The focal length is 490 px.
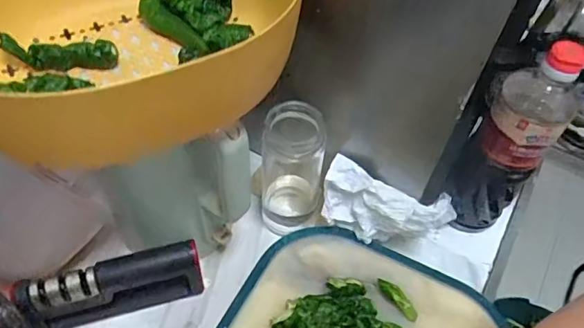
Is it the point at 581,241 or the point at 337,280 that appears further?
the point at 581,241

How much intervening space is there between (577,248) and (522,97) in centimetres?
143.7

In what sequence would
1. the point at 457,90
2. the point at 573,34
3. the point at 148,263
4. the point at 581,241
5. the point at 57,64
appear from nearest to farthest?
the point at 57,64 → the point at 148,263 → the point at 457,90 → the point at 573,34 → the point at 581,241

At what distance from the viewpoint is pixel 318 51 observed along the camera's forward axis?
578 millimetres

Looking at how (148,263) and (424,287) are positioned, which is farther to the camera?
(424,287)

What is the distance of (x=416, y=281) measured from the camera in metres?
0.577

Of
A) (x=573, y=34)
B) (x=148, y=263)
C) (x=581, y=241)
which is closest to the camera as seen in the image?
(x=148, y=263)

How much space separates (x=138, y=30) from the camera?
45.9 centimetres

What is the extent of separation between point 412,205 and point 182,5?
12.81 inches

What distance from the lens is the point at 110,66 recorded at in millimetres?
421

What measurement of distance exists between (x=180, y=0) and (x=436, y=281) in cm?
41.9

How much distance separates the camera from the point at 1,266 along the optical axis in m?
0.494

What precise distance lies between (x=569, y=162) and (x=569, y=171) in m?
0.036

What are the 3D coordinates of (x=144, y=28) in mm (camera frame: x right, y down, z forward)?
(-139, -128, 460)

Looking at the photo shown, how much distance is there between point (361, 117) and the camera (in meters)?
0.647

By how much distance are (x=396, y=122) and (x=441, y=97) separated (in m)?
0.070

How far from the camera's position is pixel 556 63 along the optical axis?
452mm

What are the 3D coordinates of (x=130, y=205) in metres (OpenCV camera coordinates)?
(-0.176, 0.045, 0.533)

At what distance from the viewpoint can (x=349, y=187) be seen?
1.882 feet

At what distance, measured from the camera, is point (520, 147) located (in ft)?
1.666

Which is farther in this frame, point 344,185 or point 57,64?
point 344,185

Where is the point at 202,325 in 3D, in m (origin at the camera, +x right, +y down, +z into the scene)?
(-0.099, 0.179, 0.541)

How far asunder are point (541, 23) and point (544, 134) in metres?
0.255
